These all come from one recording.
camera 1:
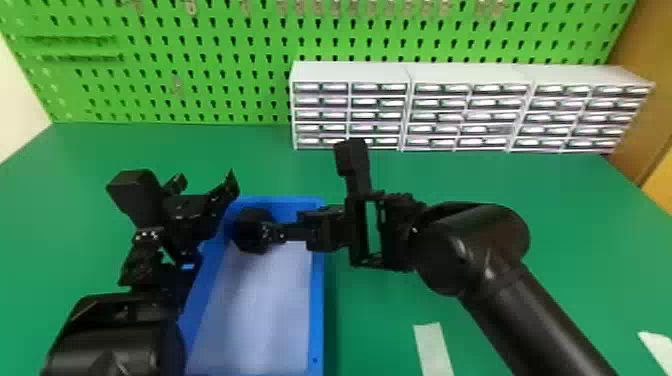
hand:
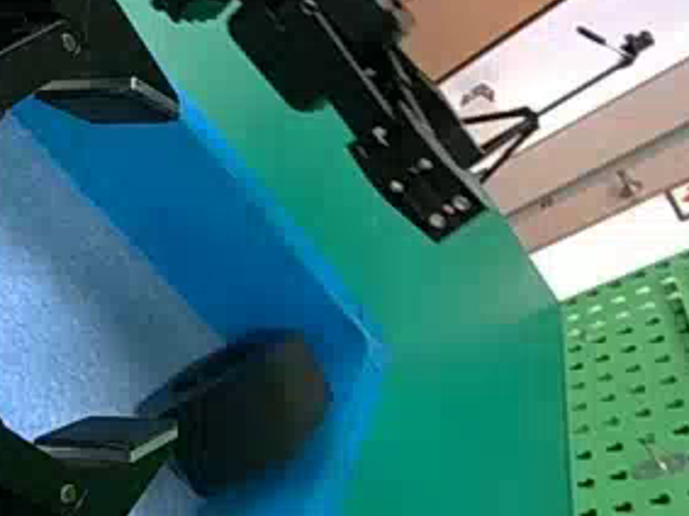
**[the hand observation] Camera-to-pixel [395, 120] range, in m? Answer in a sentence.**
Looking through the camera, pixel [395, 120] is about 0.285 m away.

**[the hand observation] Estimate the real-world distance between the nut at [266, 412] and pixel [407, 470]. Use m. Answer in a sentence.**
As the crow flies, the nut at [266, 412] to pixel [407, 470] is 0.254 m.

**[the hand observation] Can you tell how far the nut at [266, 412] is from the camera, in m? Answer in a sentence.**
In camera coordinates, the nut at [266, 412] has a depth of 0.278 m.

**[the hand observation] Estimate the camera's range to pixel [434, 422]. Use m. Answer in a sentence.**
The range from the camera to pixel [434, 422] is 0.550 m.

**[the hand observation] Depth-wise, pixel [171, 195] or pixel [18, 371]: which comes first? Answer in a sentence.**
Weighing pixel [171, 195] against pixel [18, 371] for camera distance, the nearer is pixel [18, 371].

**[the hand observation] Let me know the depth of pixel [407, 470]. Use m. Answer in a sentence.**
Relative to the camera, pixel [407, 470] sits at a depth of 0.480 m.

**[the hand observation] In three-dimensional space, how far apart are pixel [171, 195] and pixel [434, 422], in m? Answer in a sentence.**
The Euclidean distance from pixel [171, 195] to pixel [434, 422] measures 0.366 m.

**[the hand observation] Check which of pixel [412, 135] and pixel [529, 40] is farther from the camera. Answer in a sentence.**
Between pixel [529, 40] and pixel [412, 135], the one that lies farther from the camera is pixel [529, 40].

